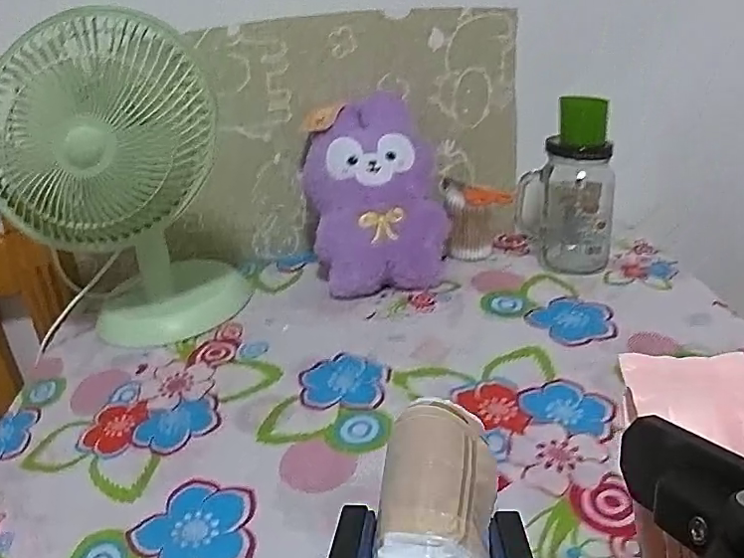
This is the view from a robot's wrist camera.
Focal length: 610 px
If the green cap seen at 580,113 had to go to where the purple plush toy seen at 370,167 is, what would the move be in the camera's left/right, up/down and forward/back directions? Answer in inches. Left: 8.3 inches; down: 2.1 inches; forward: 1.3 inches
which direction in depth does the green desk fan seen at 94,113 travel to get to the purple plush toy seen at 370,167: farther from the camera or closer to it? Farther
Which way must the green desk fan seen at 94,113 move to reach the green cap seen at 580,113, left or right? Right
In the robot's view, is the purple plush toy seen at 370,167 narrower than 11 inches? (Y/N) Y
